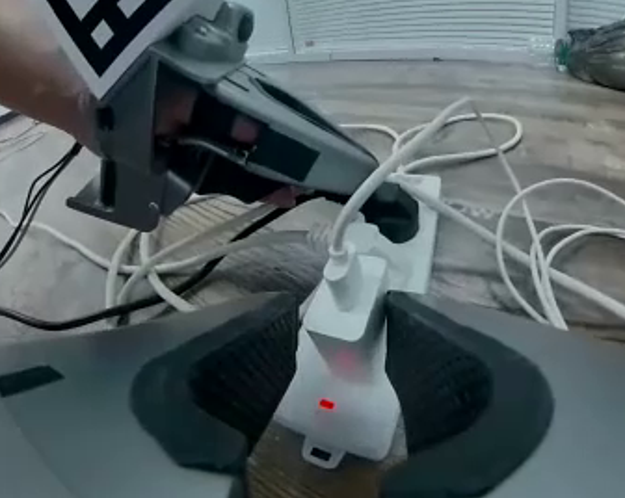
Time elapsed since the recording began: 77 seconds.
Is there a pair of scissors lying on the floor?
No, there is no pair of scissors visible on the floor.
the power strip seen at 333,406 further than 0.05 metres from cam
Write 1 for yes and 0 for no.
1
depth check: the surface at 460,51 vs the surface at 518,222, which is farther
surface at 460,51
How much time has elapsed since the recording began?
77 seconds.
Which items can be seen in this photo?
The photo shows a white power strip, a white plug-in adapter, white and black cables, grey gripper parts with dark pads, part of a person's arm, and a black-and-white patterned marker.
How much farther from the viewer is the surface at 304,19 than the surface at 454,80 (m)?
0.441
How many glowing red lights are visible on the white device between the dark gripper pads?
There is one glowing red light visible.
